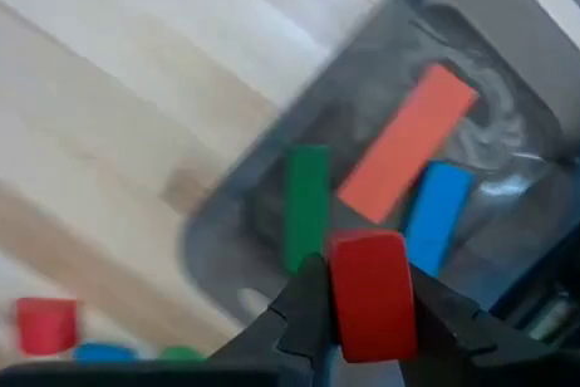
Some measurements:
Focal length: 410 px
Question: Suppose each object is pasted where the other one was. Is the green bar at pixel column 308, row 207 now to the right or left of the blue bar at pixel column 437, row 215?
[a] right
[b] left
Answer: a

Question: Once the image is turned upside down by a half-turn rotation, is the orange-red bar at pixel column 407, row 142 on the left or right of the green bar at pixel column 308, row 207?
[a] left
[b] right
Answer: a

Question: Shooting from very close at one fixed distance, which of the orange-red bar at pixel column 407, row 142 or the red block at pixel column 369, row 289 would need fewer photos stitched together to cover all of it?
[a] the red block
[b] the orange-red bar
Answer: a

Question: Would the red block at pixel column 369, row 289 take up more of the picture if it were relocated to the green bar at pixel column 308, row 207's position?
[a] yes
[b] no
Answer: b

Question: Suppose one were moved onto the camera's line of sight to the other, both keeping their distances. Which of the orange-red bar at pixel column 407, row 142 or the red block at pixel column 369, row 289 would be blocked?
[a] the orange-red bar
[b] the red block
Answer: a

